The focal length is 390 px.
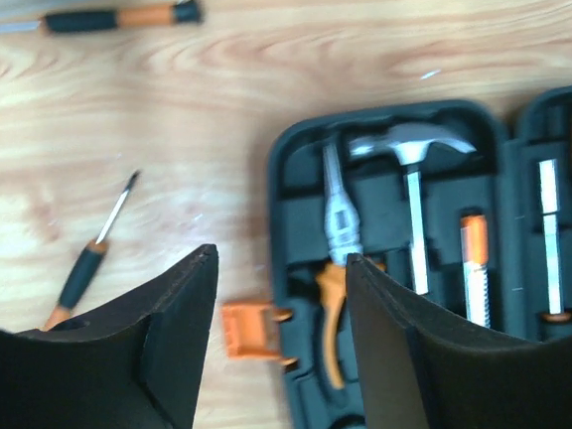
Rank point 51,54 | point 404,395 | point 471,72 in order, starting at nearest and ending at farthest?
point 404,395, point 51,54, point 471,72

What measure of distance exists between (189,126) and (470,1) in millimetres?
200

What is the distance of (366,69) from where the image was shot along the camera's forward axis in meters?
0.249

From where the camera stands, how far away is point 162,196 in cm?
24.7

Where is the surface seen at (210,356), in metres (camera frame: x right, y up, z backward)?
(-0.051, -0.095, -0.260)

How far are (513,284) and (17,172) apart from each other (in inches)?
12.51

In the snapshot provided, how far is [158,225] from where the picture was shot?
0.817 ft

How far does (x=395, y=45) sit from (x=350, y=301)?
0.615 ft

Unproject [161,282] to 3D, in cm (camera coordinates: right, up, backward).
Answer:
(-3.4, -1.8, -10.4)

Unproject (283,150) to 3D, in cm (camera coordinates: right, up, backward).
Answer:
(-0.1, 3.7, -22.3)

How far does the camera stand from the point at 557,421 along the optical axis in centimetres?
3.9

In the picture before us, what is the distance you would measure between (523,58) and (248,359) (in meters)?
0.274

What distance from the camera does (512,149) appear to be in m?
0.235

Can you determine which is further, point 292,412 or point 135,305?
point 292,412

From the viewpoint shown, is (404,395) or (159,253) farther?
(159,253)

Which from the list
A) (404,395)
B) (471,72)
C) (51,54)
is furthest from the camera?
(471,72)

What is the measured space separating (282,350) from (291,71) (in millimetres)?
173

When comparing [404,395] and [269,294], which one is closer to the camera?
[404,395]

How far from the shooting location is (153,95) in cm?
24.1

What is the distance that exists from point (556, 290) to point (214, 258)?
0.227 meters

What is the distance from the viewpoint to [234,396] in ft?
0.866

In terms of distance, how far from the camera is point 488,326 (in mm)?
244

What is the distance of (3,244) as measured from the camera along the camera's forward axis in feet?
0.796
